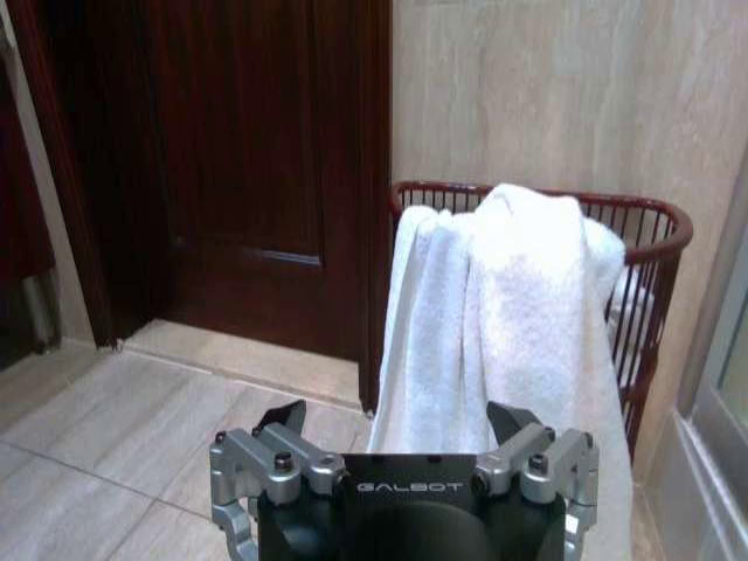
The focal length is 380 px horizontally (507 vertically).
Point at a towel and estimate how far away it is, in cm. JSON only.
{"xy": [499, 289], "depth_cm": 35.2}
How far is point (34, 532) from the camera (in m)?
0.62
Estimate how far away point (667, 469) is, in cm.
57.1
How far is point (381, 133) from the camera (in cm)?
60.4
